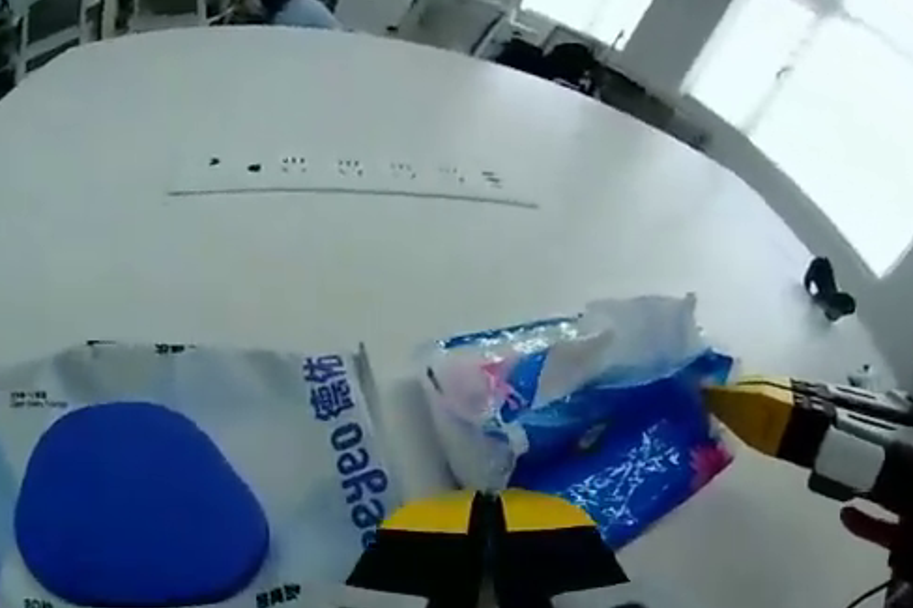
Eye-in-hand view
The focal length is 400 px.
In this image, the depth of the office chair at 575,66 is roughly 196.8 centimeters.
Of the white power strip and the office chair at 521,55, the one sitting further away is the office chair.
